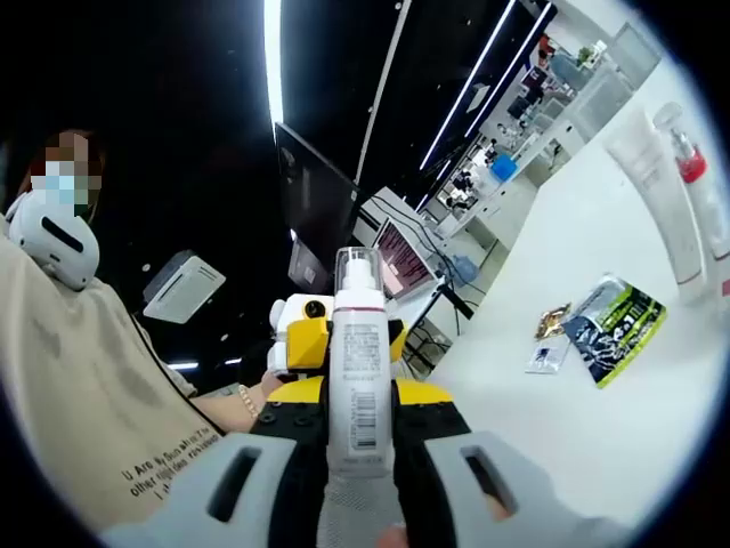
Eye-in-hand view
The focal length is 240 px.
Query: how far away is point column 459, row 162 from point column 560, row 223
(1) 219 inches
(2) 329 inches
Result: 1
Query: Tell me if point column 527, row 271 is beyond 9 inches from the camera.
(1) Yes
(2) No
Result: 1
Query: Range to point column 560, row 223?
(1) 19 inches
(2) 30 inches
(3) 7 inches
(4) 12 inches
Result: 1
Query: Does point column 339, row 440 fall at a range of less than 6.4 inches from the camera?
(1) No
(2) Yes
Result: 2
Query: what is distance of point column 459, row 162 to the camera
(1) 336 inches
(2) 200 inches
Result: 2
